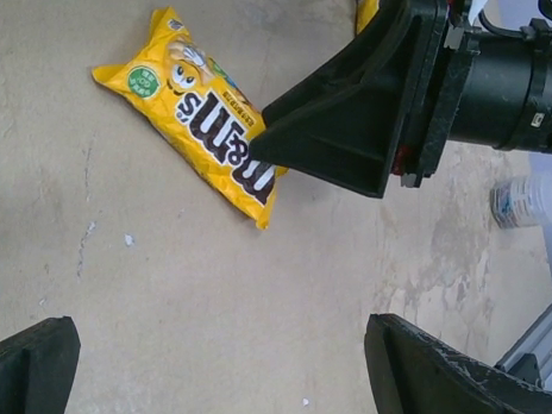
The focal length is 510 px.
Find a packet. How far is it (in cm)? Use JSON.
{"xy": [173, 81], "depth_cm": 26.3}
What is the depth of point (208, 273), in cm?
29.5
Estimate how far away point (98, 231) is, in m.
0.251
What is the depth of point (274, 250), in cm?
33.3
